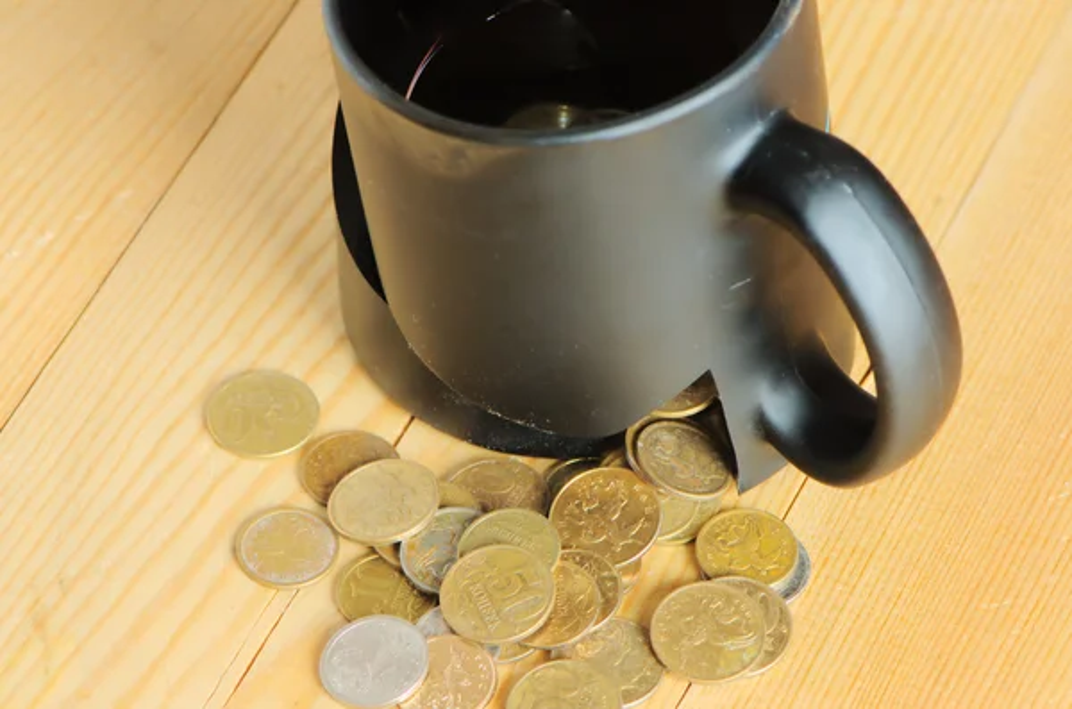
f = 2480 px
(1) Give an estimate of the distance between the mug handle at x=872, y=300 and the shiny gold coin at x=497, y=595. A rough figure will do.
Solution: 10 cm
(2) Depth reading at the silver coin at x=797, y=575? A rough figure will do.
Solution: 49 cm
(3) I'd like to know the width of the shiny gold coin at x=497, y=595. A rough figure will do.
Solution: 2 cm
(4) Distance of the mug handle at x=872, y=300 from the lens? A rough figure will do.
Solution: 43 cm
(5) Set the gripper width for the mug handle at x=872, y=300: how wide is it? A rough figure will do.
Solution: 4 cm
